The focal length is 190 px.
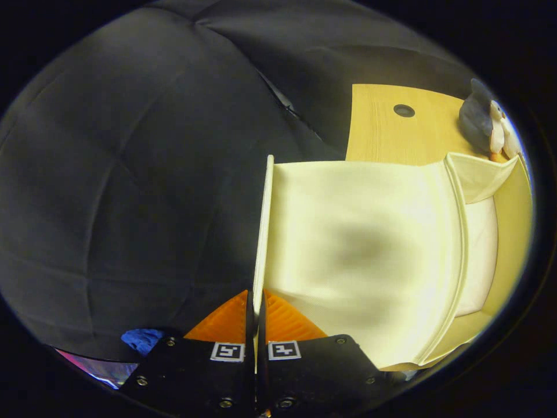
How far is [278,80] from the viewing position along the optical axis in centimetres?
59.8

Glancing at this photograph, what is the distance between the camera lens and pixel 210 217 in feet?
1.871

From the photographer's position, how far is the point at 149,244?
43.0 cm

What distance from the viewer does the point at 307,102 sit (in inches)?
27.19

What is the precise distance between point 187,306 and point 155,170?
0.582 m

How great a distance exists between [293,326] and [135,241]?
494 millimetres

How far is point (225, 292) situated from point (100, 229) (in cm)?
57.3

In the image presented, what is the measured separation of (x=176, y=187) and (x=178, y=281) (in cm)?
36.2

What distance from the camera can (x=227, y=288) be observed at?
71.0cm

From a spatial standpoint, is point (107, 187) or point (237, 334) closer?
point (237, 334)

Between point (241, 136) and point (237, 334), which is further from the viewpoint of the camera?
point (241, 136)

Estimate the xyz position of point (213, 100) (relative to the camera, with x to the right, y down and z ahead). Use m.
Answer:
(-0.171, -0.358, 0.438)

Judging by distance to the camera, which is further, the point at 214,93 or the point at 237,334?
the point at 214,93

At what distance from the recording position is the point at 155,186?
1.341 feet

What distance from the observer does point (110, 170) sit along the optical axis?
305 millimetres

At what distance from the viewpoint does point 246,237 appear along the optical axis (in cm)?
70.9

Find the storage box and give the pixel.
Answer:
(482, 256)

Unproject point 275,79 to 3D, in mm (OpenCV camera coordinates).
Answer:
(9, -601, 598)
